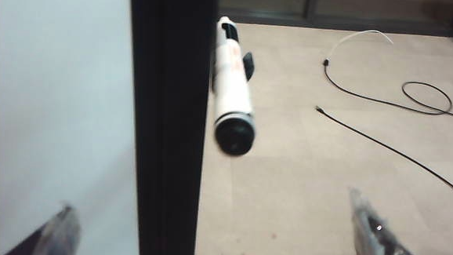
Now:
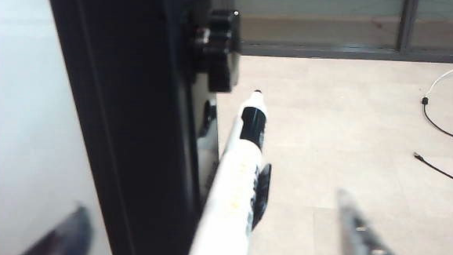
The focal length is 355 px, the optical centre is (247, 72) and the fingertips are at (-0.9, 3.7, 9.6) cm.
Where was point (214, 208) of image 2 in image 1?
[227, 66]
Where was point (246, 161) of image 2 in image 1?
[236, 49]
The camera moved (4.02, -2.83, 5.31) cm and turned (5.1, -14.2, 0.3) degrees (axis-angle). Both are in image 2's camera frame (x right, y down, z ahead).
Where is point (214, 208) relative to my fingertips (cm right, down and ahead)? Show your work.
Same point in image 1: (227, 66)
Lens distortion: small
Without the rotation = (227, 66) rotated by (-5.1, 14.2, -0.3) degrees = (316, 98)
Shift in y = 98 - 208 = -110 px
Pixels from centre = 98 - 72 = 26 px
Depth = (focal length × move down - pixels from centre × move ahead) / shift = (355 × (-2.83) - 26 × 5.31) / (-110) = (-1004.65 - 138.06) / (-110) = -1142.71 / (-110) = 10.4 cm
Right of the camera = (x - centre x) × depth / focal length = (214 - 247) × 10.4 / 355 = -1.0 cm
Down from the camera = (y - centre y) × depth / focal length = (208 - 72) × 10.4 / 355 = 4.0 cm
Offset = (right, down, depth) - fingertips = (-1.0, 4.0, 10.4) - (-0.9, 3.7, 9.6) = (-0.1, 0.3, 0.8) cm
Would closing now pinch that exact spot? maybe
